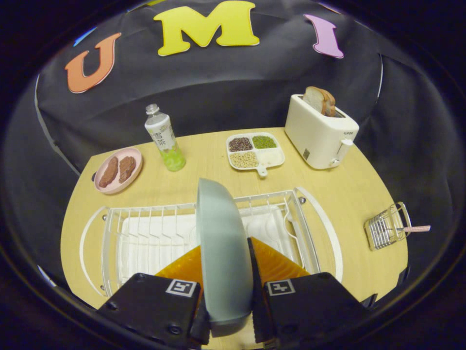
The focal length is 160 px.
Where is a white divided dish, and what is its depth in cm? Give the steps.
Location: (255, 151)
Opposite edges: (227, 156), (283, 152)
Span in pixels = sqrt((283 - 227)**2 + (156 - 152)**2) = 56 px
Actual span ~ 17.4 cm
Distance from the camera = focal length * actual span / span in pixels = 160 * 17.4 / 56 = 49.7 cm
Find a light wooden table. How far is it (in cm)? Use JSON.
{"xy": [346, 194], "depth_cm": 37.4}
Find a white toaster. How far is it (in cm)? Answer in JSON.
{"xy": [320, 132], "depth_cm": 32.8}
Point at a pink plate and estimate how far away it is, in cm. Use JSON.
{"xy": [118, 170], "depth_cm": 42.6}
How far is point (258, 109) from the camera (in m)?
0.56
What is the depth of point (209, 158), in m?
0.47
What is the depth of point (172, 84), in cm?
41.5
